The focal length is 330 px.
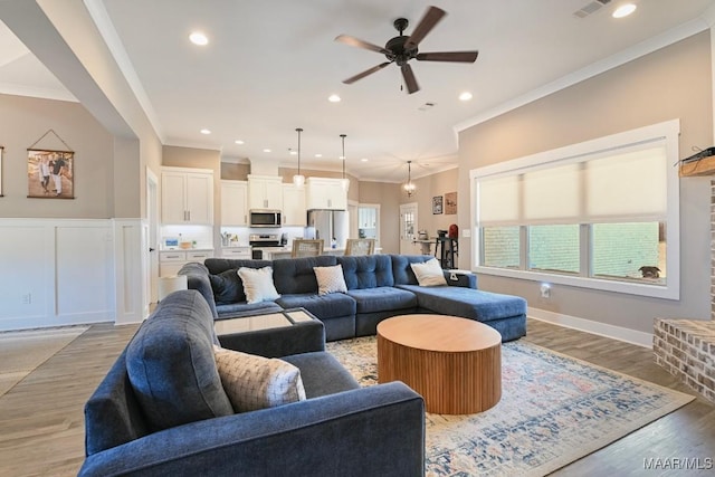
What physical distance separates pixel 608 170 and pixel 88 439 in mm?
4676

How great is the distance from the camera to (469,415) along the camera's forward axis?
209 cm

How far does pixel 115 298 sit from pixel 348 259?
3053 millimetres

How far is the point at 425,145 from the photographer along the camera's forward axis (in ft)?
21.8

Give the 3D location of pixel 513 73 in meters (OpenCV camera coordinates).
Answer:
(1.76, -1.87, 3.75)

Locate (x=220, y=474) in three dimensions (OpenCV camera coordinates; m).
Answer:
(-0.33, 0.57, 0.80)

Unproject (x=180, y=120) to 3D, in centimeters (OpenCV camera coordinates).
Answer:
(-272, -182, 509)

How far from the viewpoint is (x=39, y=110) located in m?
4.17

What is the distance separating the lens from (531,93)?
4.24 metres

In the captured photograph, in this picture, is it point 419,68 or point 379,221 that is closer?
point 419,68

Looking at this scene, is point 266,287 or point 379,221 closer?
point 266,287

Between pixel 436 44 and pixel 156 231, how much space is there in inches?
207

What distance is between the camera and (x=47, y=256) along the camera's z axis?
164 inches

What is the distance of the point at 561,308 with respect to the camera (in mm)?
4086

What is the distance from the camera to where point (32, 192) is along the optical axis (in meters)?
4.15

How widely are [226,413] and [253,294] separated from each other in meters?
2.50

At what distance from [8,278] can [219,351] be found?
4669mm

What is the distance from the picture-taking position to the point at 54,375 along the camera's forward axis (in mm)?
2760

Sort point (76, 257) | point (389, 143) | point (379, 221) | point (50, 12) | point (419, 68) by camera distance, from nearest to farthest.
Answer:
point (50, 12)
point (419, 68)
point (76, 257)
point (389, 143)
point (379, 221)

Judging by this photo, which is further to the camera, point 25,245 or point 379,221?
point 379,221

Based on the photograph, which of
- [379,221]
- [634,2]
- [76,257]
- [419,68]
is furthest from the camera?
[379,221]

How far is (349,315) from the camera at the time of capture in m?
3.55

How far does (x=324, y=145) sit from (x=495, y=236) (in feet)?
11.9
